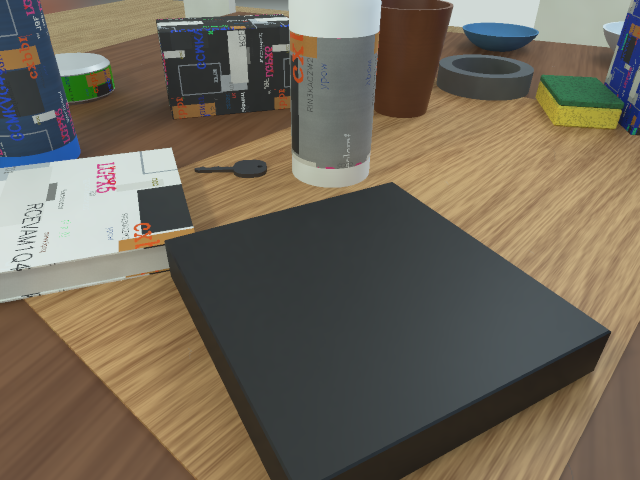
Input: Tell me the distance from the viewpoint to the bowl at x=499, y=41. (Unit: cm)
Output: ~70.6 centimeters.
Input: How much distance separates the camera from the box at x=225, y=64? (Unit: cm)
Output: ~46.9 centimeters.
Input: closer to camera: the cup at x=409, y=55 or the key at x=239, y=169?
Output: The key.
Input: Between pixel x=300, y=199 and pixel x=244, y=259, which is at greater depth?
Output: Pixel x=300, y=199.
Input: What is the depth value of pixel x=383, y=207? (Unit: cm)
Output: ~28.9 centimeters.
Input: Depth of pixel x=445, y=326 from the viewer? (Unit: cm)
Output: ~20.6 centimeters.
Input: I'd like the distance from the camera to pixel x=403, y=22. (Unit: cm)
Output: ~43.1 centimeters.
